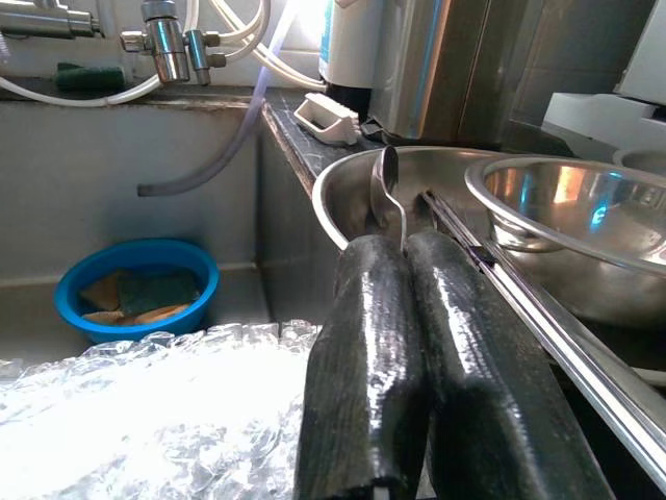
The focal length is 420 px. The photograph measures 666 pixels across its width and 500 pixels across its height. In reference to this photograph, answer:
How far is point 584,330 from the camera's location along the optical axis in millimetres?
108

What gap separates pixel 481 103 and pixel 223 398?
1.032ft

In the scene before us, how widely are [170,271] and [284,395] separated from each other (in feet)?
1.427

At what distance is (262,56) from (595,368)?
1.380 feet

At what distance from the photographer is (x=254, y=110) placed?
0.462 meters

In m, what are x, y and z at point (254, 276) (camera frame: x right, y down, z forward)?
(-0.099, 0.043, 0.534)

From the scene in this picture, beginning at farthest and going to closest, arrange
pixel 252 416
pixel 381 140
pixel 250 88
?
1. pixel 250 88
2. pixel 381 140
3. pixel 252 416

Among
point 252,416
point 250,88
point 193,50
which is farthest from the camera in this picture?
point 250,88

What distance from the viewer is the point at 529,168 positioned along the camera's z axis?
0.202 m

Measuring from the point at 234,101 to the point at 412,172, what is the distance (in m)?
0.295

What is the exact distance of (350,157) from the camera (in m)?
0.226

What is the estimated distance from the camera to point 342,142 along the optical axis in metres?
0.344

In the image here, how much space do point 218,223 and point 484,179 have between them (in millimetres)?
402

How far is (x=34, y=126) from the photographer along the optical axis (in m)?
0.423

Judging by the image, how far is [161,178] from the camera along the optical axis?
48.3cm

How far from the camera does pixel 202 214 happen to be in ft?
1.692

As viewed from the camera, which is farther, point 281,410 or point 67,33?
point 67,33

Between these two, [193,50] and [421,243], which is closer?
[421,243]

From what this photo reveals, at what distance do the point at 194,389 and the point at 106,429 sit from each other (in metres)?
0.022

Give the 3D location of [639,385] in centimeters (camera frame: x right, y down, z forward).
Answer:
(6.6, 3.1, 9.0)

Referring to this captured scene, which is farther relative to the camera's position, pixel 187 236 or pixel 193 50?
pixel 187 236

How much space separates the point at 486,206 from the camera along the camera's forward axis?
0.164 m

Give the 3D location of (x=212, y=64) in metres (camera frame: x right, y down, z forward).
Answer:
(-0.091, -0.135, 0.317)
